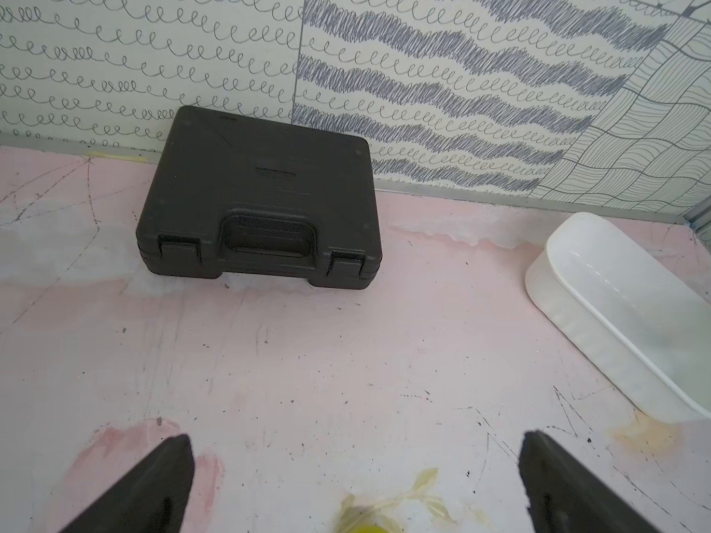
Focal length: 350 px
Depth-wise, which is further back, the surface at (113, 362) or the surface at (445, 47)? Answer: the surface at (445, 47)
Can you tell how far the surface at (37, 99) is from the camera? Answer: 39.6 cm
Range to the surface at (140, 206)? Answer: 39.1 cm
